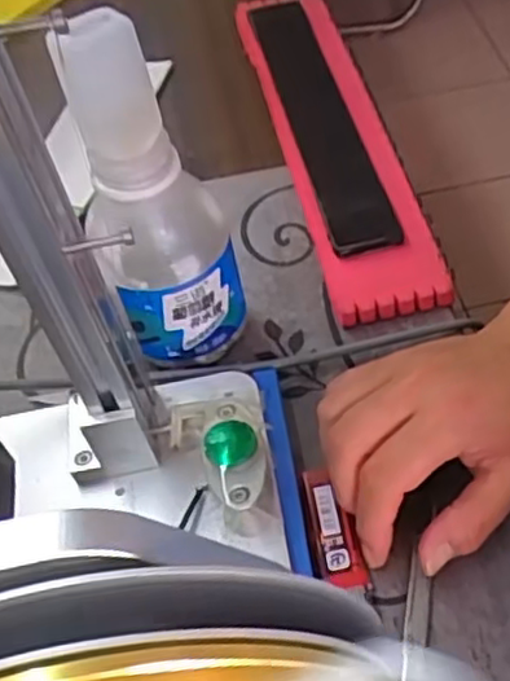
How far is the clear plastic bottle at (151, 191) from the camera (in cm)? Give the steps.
Opposite edges: (68, 20), (218, 359)
Physical span ≈ 17.3 cm
Span in the image = sqrt((218 - 68)^2 + (359 - 20)^2) = 371 px
Focal length ≈ 810 px
Distance = focal length * physical span / span in the image = 810 * 17.3 / 371 = 37.8 cm
